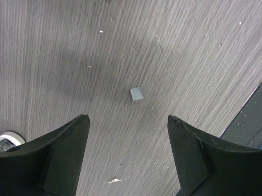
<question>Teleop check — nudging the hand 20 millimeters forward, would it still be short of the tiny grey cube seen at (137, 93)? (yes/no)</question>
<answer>yes</answer>
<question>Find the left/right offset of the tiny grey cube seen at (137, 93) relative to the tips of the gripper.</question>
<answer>10 millimeters right</answer>
